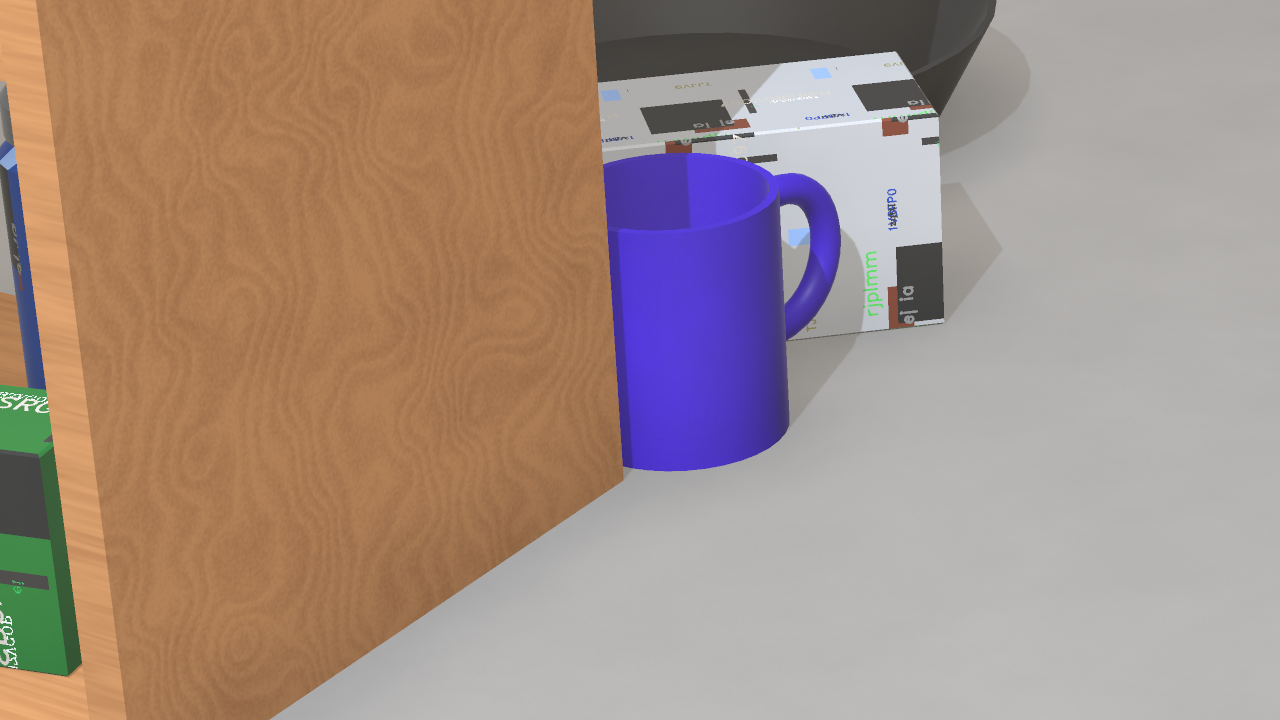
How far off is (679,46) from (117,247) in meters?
0.592

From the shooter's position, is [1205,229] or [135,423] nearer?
[135,423]

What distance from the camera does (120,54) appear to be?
3.108 ft

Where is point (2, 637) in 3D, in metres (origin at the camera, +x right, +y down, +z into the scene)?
(-0.174, 0.076, 1.051)

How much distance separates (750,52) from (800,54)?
20mm

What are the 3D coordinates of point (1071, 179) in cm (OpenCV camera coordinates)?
(15.5, -6.5, 138.1)

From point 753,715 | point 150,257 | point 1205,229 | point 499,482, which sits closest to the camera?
point 150,257

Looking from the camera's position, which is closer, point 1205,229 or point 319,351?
point 319,351

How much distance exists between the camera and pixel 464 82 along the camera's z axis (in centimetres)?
106.8

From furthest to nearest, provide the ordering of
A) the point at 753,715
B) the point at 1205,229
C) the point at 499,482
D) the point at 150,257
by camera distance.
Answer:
1. the point at 1205,229
2. the point at 499,482
3. the point at 753,715
4. the point at 150,257

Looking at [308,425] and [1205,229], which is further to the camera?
[1205,229]

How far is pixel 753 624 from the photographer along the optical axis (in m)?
1.083

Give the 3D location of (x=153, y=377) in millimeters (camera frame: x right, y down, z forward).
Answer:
(-124, 4, 981)

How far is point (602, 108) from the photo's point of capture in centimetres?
126.1

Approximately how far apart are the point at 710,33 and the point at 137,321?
60.0 centimetres

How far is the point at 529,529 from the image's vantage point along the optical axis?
3.727 ft

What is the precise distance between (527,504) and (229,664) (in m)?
0.135

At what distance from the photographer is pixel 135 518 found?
0.985 meters

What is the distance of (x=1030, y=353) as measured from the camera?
1243mm

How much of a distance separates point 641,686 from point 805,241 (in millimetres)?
240

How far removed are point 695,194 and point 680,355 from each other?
0.069m

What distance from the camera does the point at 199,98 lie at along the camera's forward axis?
97.5 centimetres

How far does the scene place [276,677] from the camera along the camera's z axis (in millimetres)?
1047
